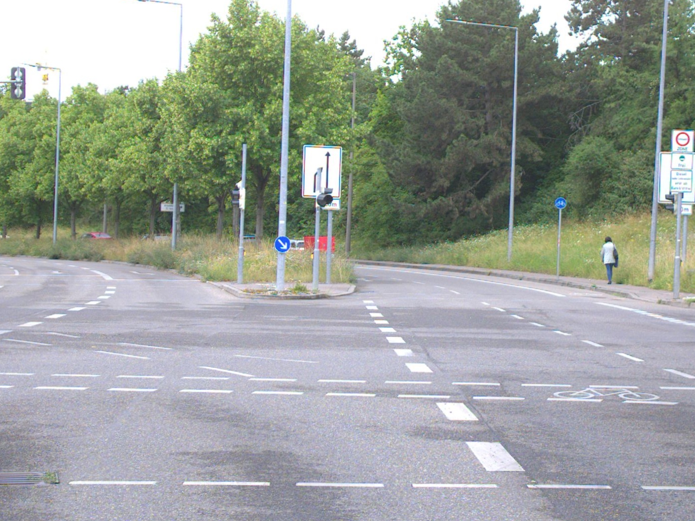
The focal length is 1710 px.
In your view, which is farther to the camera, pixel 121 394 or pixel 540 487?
pixel 121 394

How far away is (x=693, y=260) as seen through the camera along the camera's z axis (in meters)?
57.5

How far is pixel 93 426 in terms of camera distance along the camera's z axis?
43.3ft

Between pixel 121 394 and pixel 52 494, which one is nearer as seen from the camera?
pixel 52 494

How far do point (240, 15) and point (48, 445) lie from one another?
52.2 metres

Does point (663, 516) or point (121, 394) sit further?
point (121, 394)

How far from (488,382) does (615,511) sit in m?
8.65

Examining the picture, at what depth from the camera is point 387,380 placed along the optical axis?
1818cm

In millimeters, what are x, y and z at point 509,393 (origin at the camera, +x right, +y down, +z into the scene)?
(1574, 1291, 16677)

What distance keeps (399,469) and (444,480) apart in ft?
1.59

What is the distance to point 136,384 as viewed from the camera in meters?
17.3

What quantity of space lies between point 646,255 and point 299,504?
5726cm

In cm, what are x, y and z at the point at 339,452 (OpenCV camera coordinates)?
(-6, 131, 1179)

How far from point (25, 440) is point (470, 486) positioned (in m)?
3.52

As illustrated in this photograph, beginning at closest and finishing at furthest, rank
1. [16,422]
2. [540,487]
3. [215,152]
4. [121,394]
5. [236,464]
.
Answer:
1. [540,487]
2. [236,464]
3. [16,422]
4. [121,394]
5. [215,152]

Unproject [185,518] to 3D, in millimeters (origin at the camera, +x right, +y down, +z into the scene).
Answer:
(-873, 1384, 9270)

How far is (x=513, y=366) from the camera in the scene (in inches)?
820

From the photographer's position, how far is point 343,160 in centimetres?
5349

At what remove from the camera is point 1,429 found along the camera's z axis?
12792 mm

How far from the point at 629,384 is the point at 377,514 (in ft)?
30.3

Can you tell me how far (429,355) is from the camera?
895 inches

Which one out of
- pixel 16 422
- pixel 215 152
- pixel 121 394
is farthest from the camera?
pixel 215 152

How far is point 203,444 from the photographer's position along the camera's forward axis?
40.1 feet
